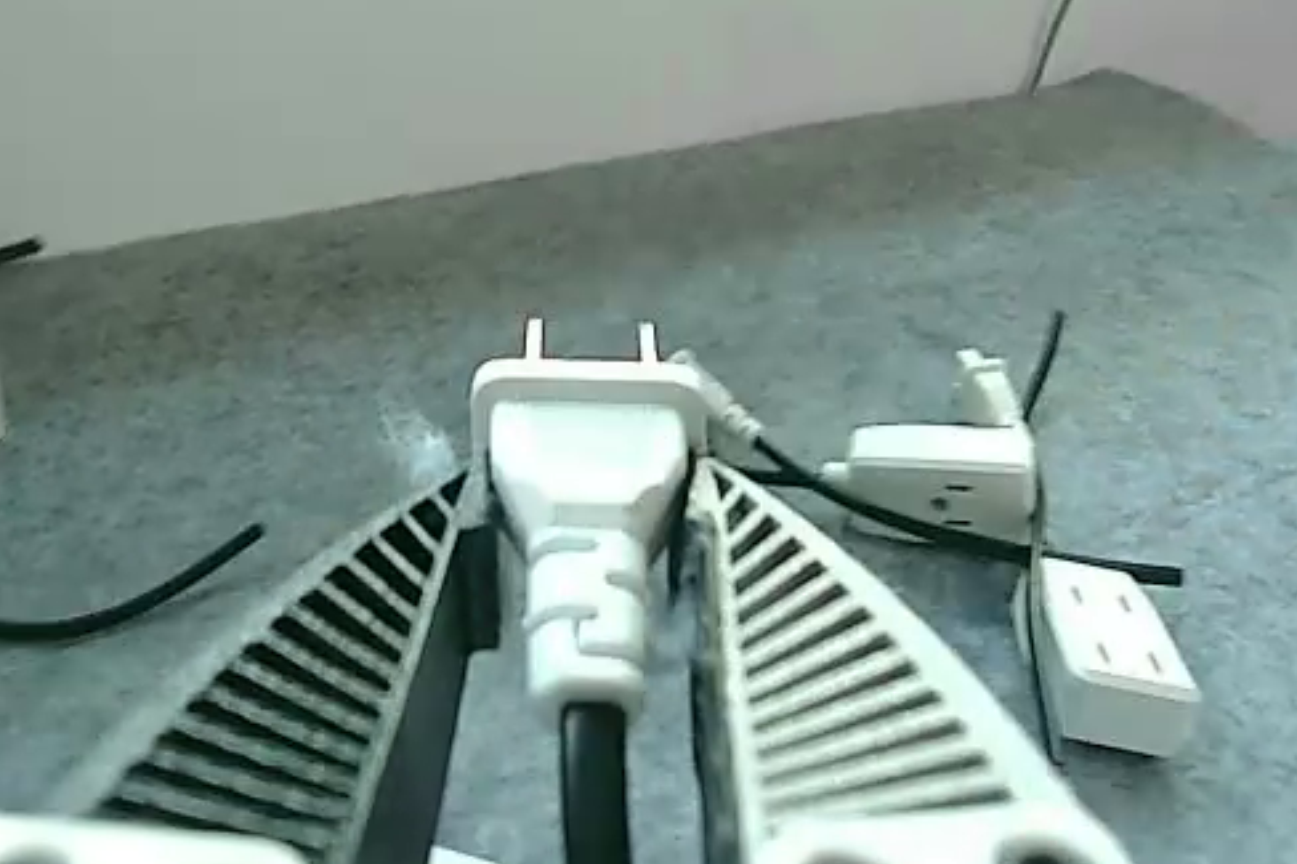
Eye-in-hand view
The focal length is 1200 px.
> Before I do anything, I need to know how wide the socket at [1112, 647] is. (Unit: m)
0.031m
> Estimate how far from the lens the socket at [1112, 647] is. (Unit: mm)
283mm
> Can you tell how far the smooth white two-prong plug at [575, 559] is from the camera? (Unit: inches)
4.7in
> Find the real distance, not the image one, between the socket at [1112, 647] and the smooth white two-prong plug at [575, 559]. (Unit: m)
0.212m
